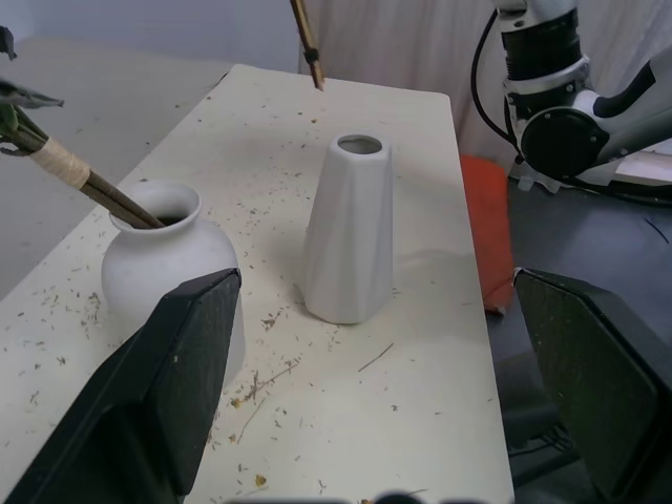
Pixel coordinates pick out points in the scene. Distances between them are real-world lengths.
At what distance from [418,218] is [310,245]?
0.183 meters

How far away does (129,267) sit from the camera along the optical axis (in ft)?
0.700

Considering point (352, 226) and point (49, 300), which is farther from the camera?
point (49, 300)

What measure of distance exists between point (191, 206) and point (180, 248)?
0.028m

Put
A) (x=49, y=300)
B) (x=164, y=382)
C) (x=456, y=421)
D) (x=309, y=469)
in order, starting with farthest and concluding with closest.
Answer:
(x=49, y=300)
(x=456, y=421)
(x=309, y=469)
(x=164, y=382)

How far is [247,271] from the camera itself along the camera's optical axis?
0.369 metres

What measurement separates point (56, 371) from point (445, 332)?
28.9 centimetres

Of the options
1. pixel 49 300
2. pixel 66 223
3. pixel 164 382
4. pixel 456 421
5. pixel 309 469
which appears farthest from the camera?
pixel 66 223

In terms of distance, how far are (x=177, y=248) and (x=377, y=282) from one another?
154 millimetres

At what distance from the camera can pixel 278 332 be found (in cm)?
32.6

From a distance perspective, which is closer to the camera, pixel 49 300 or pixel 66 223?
pixel 49 300

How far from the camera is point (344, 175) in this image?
26.8 centimetres

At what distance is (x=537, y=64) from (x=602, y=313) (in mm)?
337

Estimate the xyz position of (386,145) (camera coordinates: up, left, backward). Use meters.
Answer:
(0.072, -0.034, -0.270)

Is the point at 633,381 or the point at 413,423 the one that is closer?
the point at 633,381

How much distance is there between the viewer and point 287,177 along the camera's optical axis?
486 mm

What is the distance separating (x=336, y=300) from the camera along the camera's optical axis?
317 millimetres

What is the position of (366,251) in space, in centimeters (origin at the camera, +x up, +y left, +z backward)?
(0.3, -2.2, -29.3)

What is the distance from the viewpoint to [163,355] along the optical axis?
0.212 ft

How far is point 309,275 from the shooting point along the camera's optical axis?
1.042ft

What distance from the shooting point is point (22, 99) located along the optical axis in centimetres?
14.6

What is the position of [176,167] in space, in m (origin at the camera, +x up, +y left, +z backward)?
(0.102, 0.185, -0.480)
